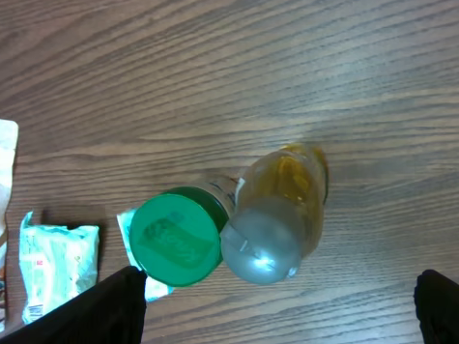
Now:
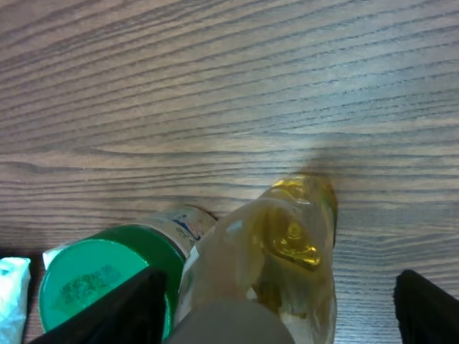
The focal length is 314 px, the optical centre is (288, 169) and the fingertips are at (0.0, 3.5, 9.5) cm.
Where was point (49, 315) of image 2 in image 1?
[137, 249]
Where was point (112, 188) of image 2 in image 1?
[154, 168]
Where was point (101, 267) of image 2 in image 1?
[170, 212]
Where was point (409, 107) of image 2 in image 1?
[375, 86]
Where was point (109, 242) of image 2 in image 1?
[174, 195]
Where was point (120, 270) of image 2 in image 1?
[183, 213]
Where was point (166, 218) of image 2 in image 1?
[204, 182]
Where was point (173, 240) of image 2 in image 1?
[213, 194]
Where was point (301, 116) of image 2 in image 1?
[296, 99]
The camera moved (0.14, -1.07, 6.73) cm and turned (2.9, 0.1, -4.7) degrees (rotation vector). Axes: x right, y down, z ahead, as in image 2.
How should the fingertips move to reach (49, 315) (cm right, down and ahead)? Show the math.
Match in image 1: (137, 249)
Lens distortion: small
Without the rotation = (137, 249) rotated by (-2.9, -0.1, 4.7) degrees = (128, 253)
Parallax in x = 128 − 49 = 79 px
Pixels from centre = 128 − 288 = -160 px
Depth = (focal length × move right − pixels from centre × move ahead) ÷ parallax = (314 × 0.14 − (-160) × 6.73) ÷ 79 = (43.96 − (-1076.8)) ÷ 79 = 1120.76 ÷ 79 = 14.2 cm
Right of the camera = (x − centre x) × depth ÷ focal length = (49 − 288) × 14.2 ÷ 314 = -10.8 cm
Down from the camera = (y − centre y) × depth ÷ focal length = (315 − 169) × 14.2 ÷ 314 = 6.6 cm
Offset = (right, down, depth) − fingertips = (-10.8, 6.6, 14.2) − (0.0, 3.5, 9.5) = (-10.8, 3.1, 4.7) cm
Would closing now pinch that exact spot? no
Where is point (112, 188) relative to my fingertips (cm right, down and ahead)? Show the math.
Match in image 1: (154, 168)
Lens distortion: small
Without the rotation = (154, 168) rotated by (-2.9, -0.1, 4.7) degrees = (153, 173)
Parallax in x = 153 − 112 = 41 px
Pixels from centre = 153 − 288 = -135 px
Depth = (focal length × move right − pixels from centre × move ahead) ÷ parallax = (314 × 0.14 − (-135) × 6.73) ÷ 41 = (43.96 − (-908.55)) ÷ 41 = 952.51 ÷ 41 = 23.2 cm
Right of the camera = (x − centre x) × depth ÷ focal length = (112 − 288) × 23.2 ÷ 314 = -13.0 cm
Down from the camera = (y − centre y) × depth ÷ focal length = (188 − 169) × 23.2 ÷ 314 = 1.4 cm
Offset = (right, down, depth) − fingertips = (-13.0, 1.4, 23.2) − (0.0, 3.5, 9.5) = (-13.0, -2.1, 13.7) cm
Would closing now pinch that exact spot? no
